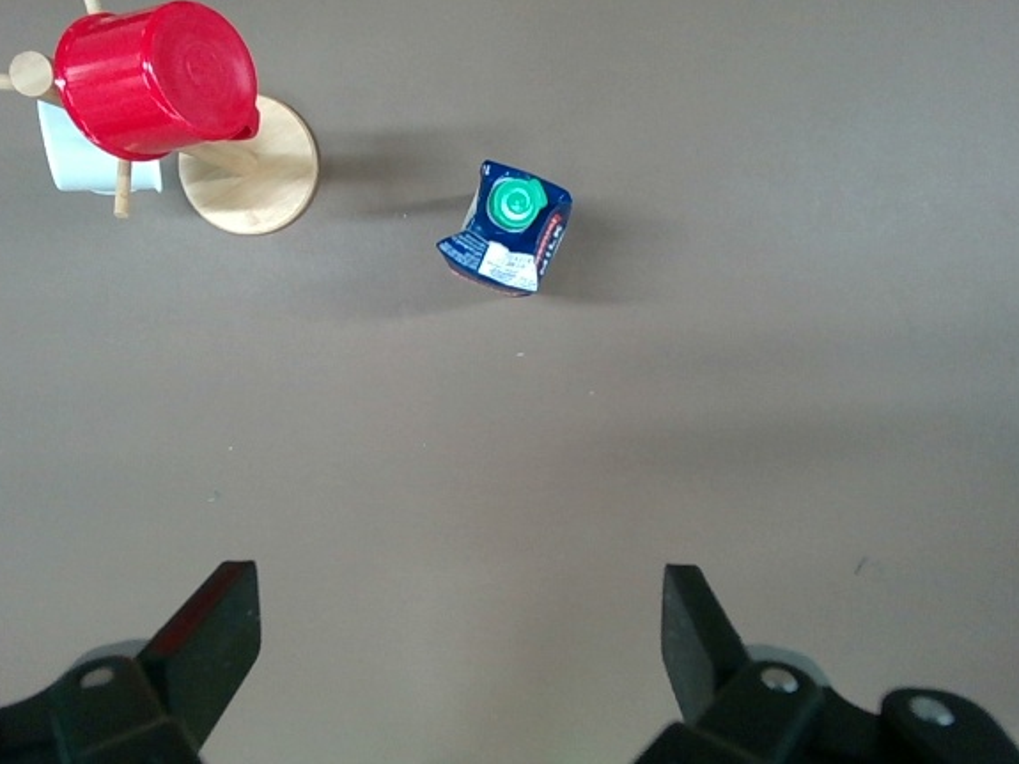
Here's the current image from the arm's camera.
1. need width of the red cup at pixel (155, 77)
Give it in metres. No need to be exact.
0.10 m.
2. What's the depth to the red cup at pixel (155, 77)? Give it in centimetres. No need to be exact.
33 cm.
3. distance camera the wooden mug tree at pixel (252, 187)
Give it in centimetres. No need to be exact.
60 cm.
